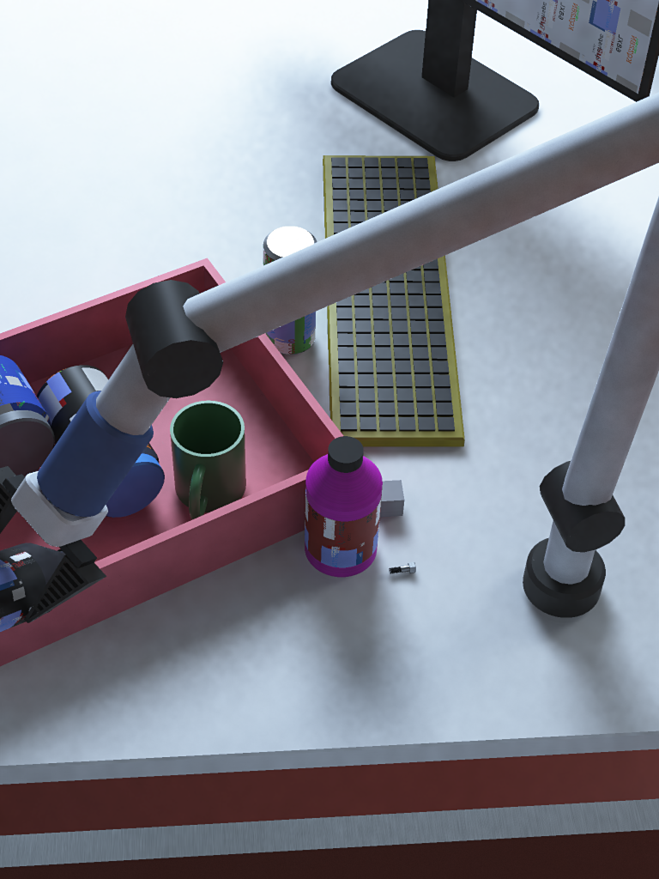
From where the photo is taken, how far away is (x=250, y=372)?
1472 millimetres

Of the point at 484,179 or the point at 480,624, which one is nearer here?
the point at 484,179

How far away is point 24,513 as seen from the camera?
3.372 feet

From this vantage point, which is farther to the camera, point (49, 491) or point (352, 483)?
point (352, 483)

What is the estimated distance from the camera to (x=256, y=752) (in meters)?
1.206

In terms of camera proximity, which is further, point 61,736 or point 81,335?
point 81,335

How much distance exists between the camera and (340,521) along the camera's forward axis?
4.132 feet

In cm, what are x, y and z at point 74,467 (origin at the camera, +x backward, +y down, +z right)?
(-99.9, 1.9, -17.5)

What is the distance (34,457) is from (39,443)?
0.017 metres

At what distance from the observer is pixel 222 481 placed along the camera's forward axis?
1333mm

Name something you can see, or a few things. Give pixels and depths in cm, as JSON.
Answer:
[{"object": "monitor", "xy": [477, 96], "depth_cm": 177.9}, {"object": "bottle", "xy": [342, 510], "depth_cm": 124.8}]

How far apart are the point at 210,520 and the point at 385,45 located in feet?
2.711

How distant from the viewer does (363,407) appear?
143.5cm

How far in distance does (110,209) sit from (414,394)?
1.436 ft

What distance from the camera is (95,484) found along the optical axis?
1.005m

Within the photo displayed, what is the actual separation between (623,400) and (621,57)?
0.571m

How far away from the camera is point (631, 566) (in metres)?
1.339

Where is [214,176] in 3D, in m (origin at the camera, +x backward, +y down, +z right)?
(-1.684, -0.303, -0.133)
